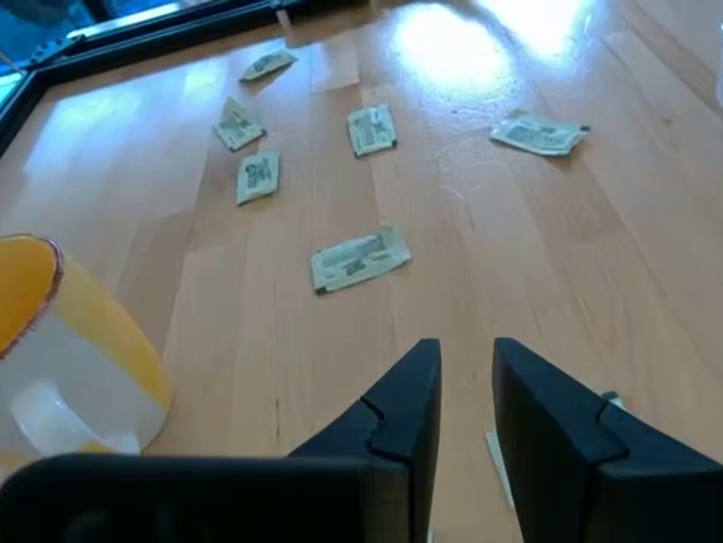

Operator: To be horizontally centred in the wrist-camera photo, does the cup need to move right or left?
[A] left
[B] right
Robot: B
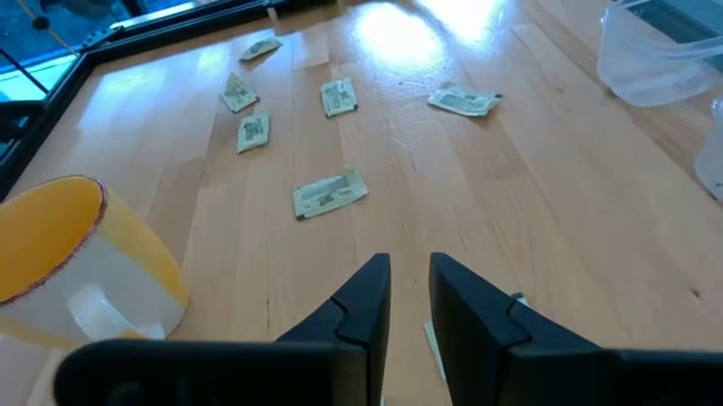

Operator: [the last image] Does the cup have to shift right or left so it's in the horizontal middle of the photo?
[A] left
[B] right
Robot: B
